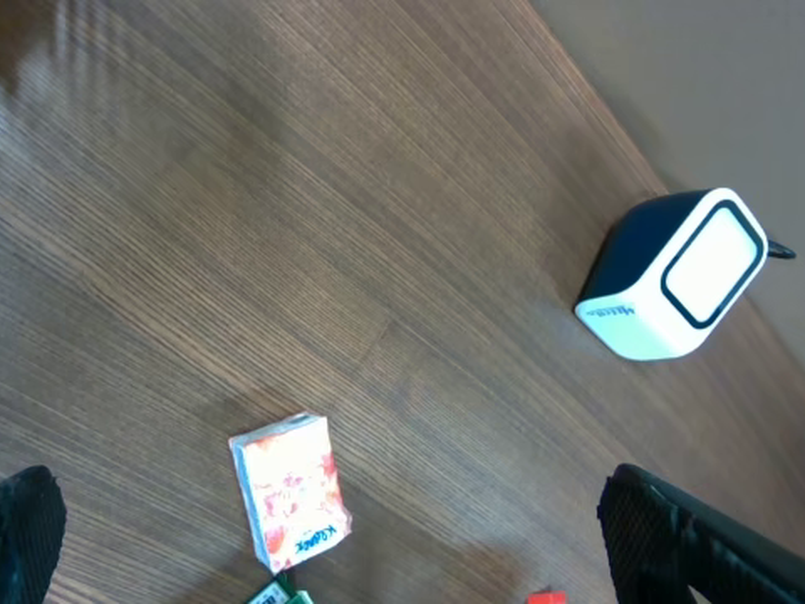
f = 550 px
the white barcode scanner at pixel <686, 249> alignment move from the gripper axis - 25 centimeters right and 6 centimeters down.
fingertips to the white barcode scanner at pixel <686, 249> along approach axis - 30 centimeters.
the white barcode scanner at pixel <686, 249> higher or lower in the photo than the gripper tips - Higher.
